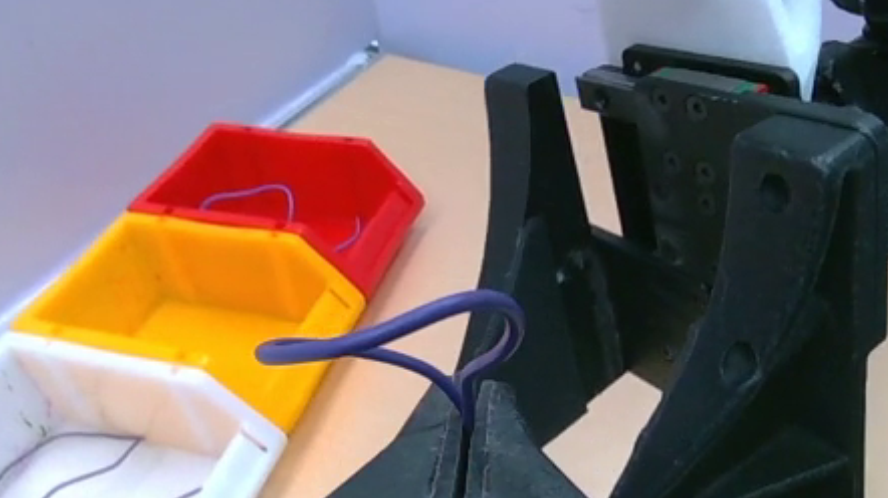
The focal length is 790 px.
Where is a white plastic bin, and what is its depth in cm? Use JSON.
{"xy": [69, 406], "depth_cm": 50.5}
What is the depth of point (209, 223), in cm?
54.3
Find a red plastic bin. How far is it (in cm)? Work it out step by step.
Pixel: (350, 205)
Edge pixels: (186, 152), (407, 232)
Apparent size = √((407 - 186)² + (232 - 152)²) = 235 px
True size ≈ 18.3 cm
Depth = focal length × true size / apparent size = 790 × 18.3 / 235 = 61.5 cm
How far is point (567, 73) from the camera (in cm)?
81.2
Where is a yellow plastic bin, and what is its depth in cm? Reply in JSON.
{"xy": [181, 292], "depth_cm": 59.0}
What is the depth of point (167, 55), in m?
0.665
